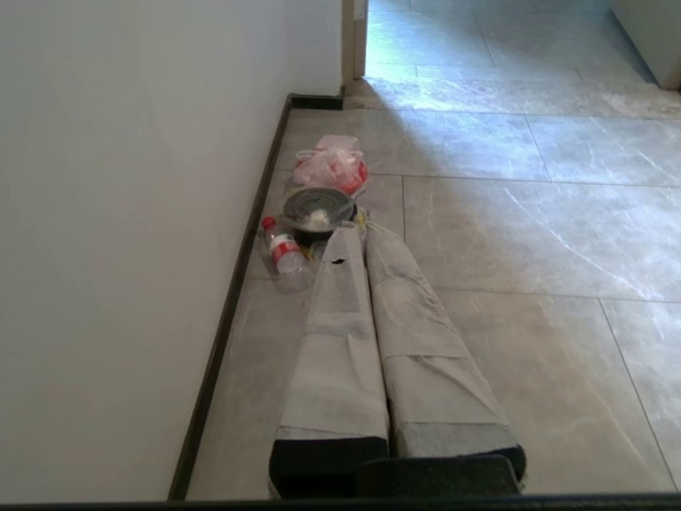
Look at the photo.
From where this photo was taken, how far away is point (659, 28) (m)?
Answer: 1.751
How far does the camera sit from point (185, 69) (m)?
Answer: 0.677
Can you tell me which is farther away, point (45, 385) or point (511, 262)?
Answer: point (511, 262)
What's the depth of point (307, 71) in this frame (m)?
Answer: 1.525
